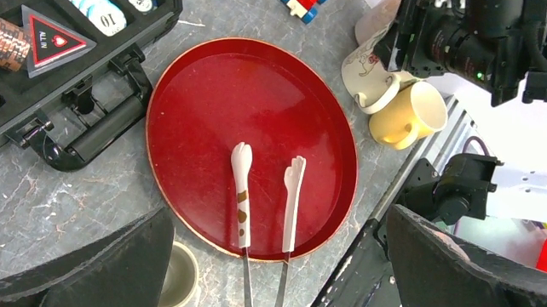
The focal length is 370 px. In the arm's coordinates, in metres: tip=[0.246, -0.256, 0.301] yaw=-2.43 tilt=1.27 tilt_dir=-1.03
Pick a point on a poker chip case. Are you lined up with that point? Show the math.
Poker chip case: pixel (17, 122)
Spot straight below the gripper: (149, 266)
Offset right in the picture ~ -0.134 m
Offset up in the picture ~ 0.112 m
Picture right, in the arm's axes = (cos(yaw), sin(yaw)) = (cos(-2.43), sin(-2.43)) = (-0.757, -0.653)
Picture up, in the arm's axes = (-sin(yaw), cos(yaw)) = (0.653, -0.757)
Move = offset right * picture right + offset up * picture up = -0.134 * (-0.757, -0.653) + 0.112 * (0.653, -0.757) = (0.175, 0.003) m
Goal = tip + move = (0.246, -0.256) + (0.175, 0.003) = (0.421, -0.253) m
Length of the move = sqrt(0.175**2 + 0.003**2) = 0.175 m
Lined up (within 0.02 m)? 0.175 >= 0.02, so no
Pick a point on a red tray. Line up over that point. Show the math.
Red tray: pixel (238, 92)
Spot straight below the gripper: (149, 266)
Offset right in the picture ~ 0.088 m
Offset up in the picture ~ 0.233 m
Picture right, in the arm's axes = (cos(yaw), sin(yaw)) = (cos(-2.43), sin(-2.43)) = (-0.757, -0.653)
Picture up, in the arm's axes = (-sin(yaw), cos(yaw)) = (0.653, -0.757)
Move = offset right * picture right + offset up * picture up = 0.088 * (-0.757, -0.653) + 0.233 * (0.653, -0.757) = (0.086, -0.234) m
Goal = tip + move = (0.246, -0.256) + (0.086, -0.234) = (0.332, -0.490) m
Length of the move = sqrt(0.086**2 + (-0.234)**2) = 0.249 m
Lined up before moving (within 0.02 m)? 0.249 >= 0.02, so no
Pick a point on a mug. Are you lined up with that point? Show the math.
Mug: pixel (413, 116)
Spot straight below the gripper: (149, 266)
Offset right in the picture ~ 0.322 m
Offset up in the picture ~ 0.211 m
Picture right, in the arm's axes = (cos(yaw), sin(yaw)) = (cos(-2.43), sin(-2.43)) = (-0.757, -0.653)
Picture up, in the arm's axes = (-sin(yaw), cos(yaw)) = (0.653, -0.757)
Move = offset right * picture right + offset up * picture up = 0.322 * (-0.757, -0.653) + 0.211 * (0.653, -0.757) = (-0.106, -0.370) m
Goal = tip + move = (0.246, -0.256) + (-0.106, -0.370) = (0.140, -0.626) m
Length of the move = sqrt((-0.106)**2 + (-0.370)**2) = 0.385 m
Lined up (within 0.02 m)? 0.385 >= 0.02, so no
